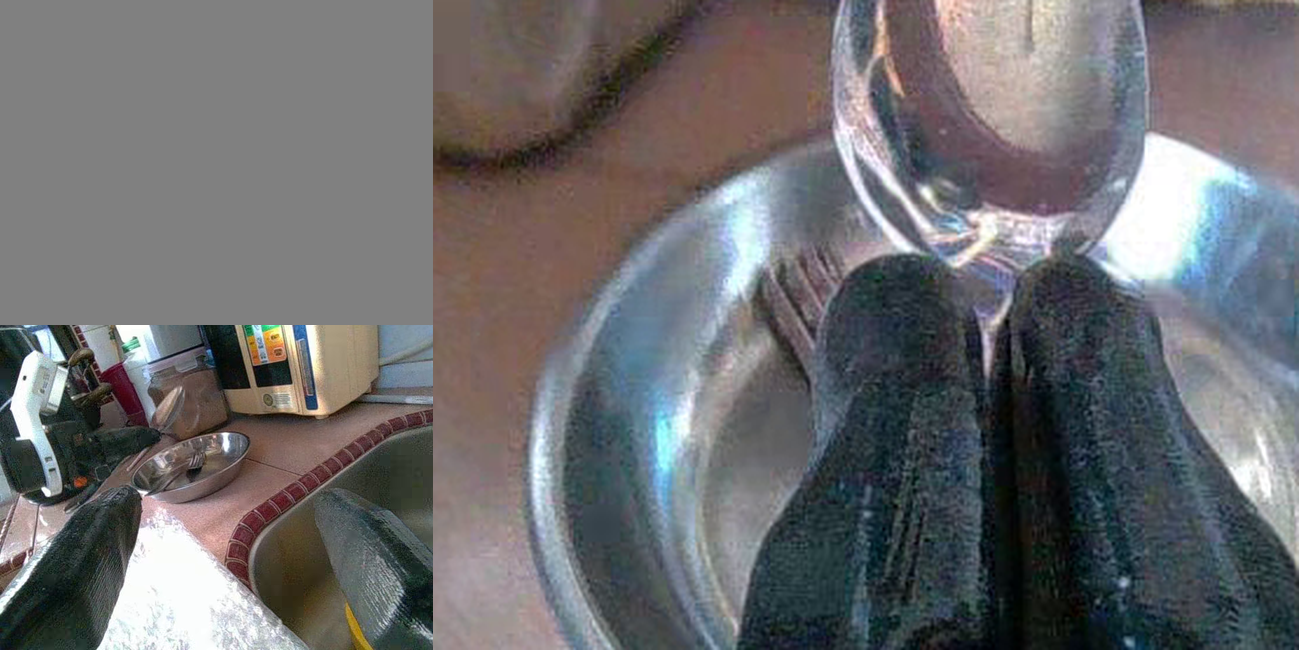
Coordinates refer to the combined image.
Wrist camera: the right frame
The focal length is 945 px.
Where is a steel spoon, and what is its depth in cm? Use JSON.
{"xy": [993, 24], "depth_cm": 12.5}
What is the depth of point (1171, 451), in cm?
6.6
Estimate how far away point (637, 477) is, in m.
0.185
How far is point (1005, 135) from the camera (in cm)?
12.2
